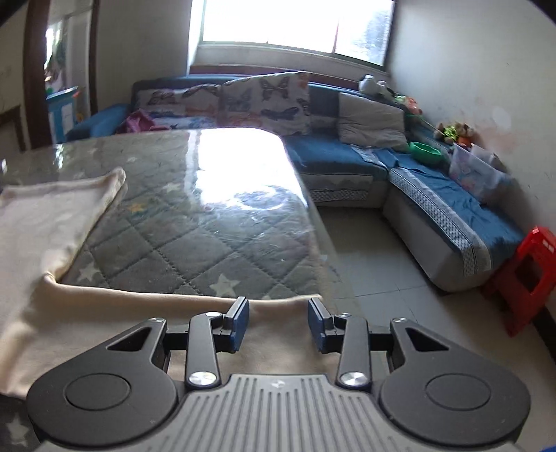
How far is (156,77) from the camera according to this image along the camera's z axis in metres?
1.505

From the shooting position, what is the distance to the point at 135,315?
0.140 meters

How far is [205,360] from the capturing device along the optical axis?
0.066m

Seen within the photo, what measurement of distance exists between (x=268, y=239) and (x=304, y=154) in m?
1.270

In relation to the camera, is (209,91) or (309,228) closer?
(309,228)

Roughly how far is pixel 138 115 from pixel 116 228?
1.478 meters

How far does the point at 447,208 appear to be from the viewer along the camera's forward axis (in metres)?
1.097

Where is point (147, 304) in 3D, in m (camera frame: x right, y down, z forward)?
(-0.081, 0.039, 0.143)

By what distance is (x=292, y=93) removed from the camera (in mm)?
1597

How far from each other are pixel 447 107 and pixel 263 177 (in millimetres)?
2198

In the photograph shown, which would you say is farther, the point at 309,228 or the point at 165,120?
the point at 165,120

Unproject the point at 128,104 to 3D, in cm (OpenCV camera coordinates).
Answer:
(-107.7, -98.1, 143.6)

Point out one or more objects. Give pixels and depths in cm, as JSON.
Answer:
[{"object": "sleeve", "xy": [139, 313], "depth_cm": 14.1}]

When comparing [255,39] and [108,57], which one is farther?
[255,39]

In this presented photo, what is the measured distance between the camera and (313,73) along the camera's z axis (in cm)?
202.1

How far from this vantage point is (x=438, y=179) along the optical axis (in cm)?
139.0

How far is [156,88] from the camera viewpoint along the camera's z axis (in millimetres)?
1473

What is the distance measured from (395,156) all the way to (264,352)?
177.9 centimetres
